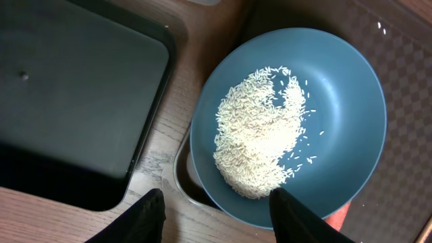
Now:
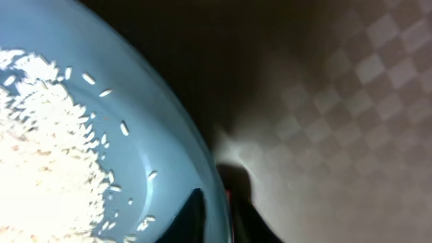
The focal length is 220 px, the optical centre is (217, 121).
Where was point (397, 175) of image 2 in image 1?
[389, 163]
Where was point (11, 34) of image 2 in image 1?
[291, 60]
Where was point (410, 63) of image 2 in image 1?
[402, 116]
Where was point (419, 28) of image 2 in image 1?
[407, 104]
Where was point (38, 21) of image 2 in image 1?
[302, 59]
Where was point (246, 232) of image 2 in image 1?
on the gripper
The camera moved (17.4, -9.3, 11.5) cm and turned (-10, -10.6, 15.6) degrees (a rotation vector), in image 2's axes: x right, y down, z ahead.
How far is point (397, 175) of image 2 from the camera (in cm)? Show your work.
In image 1: (389, 163)
Lens distortion: small
Without the rotation = (389, 163) rotated by (10, 10.6, -15.6) degrees = (467, 66)
Shift in y = 66 − 175 = -109 px
Pixels from centre = 66 − 121 = -55 px
Depth = (focal length × move down − pixels from centre × move ahead) / shift = (220 × (-9.3) − (-55) × 11.5) / (-109) = (-2046 − (-632.5)) / (-109) = -1413.5 / (-109) = 13.0 cm
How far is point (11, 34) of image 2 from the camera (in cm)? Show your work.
In image 1: (291, 60)
Lens distortion: small
Without the rotation = (291, 60) rotated by (10, 10.6, -15.6) degrees = (319, -18)
Shift in x = 319 − 11 = 308 px
Pixels from centre = 319 − 217 = 102 px
Depth = (focal length × move right − pixels from centre × move ahead) / shift = (220 × 17.4 − 102 × 11.5) / 308 = (3828 − 1173) / 308 = 2655 / 308 = 8.6 cm
